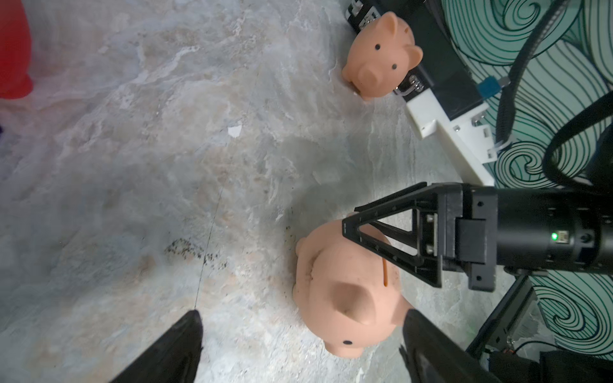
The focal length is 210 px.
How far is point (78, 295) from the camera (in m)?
0.168
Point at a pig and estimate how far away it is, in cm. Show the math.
Pixel: (386, 53)
Edges: (358, 34), (403, 79)
Apparent size = √((403 - 358)² + (79 - 34)²) = 64 px
Physical size ≈ 9.9 cm
Distance from the camera = focal length · physical size / apparent size = 210 · 9.9 / 64 = 32.5 cm
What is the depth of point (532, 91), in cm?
48.0
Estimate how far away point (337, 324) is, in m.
0.180
